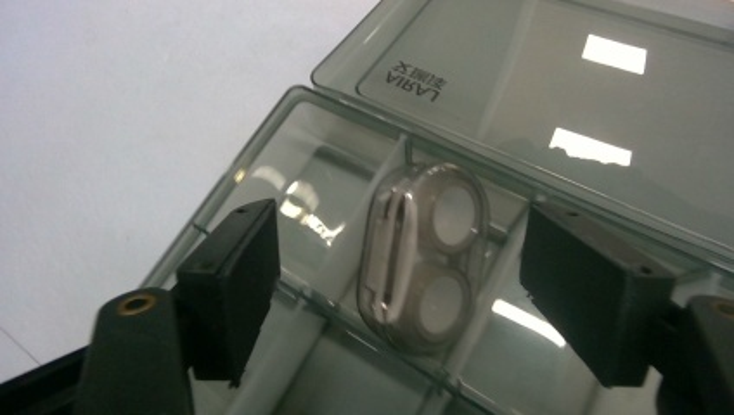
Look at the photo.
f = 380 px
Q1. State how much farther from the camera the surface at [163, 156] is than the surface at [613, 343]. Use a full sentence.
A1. Relative to the camera, the surface at [163, 156] is deeper than the surface at [613, 343] by 11.9 cm.

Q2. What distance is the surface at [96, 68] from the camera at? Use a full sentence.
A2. From the look of it, the surface at [96, 68] is 21.6 cm from the camera.

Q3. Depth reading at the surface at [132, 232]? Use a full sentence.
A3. The image puts the surface at [132, 232] at a depth of 17.5 cm.

